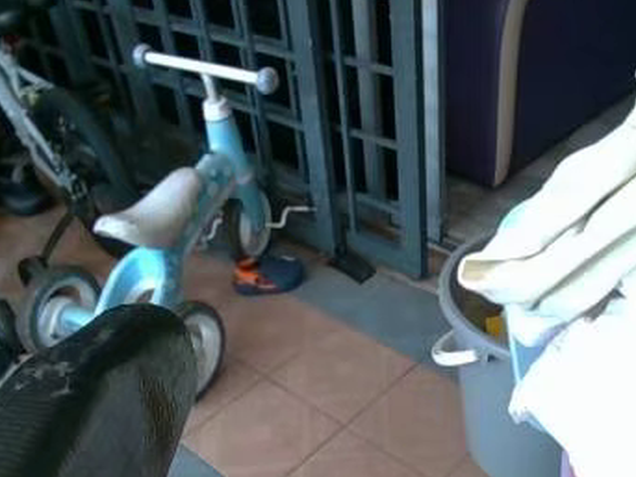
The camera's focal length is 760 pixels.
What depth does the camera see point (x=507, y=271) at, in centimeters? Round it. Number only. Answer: 38
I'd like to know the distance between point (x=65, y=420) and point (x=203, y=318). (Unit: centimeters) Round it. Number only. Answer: 114
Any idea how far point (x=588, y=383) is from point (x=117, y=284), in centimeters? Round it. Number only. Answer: 107
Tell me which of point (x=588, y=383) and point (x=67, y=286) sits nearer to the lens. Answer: point (x=588, y=383)
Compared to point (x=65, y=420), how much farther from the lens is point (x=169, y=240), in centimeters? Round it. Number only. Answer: 118
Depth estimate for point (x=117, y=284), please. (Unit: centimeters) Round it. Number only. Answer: 128
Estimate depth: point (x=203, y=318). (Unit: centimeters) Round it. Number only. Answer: 119
